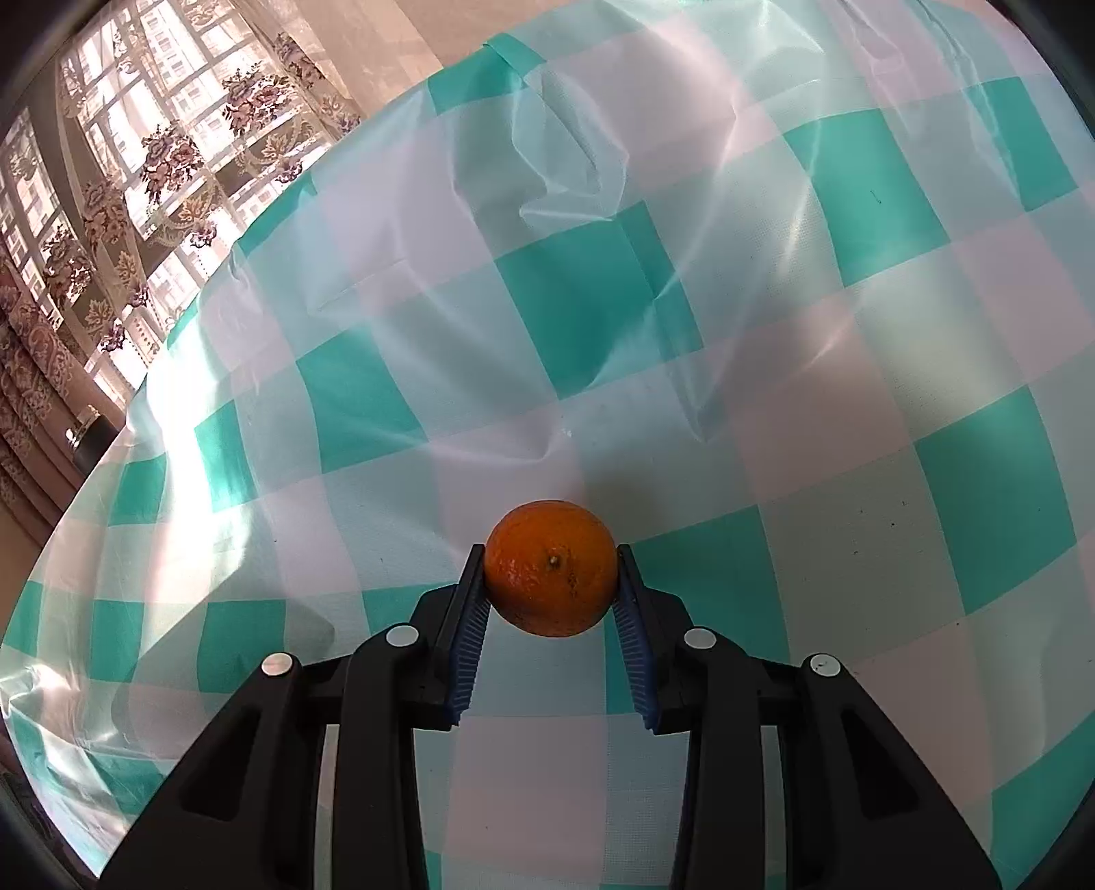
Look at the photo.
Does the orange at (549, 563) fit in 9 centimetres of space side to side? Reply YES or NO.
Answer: YES
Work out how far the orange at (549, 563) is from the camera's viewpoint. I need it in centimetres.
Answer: 10.6 centimetres
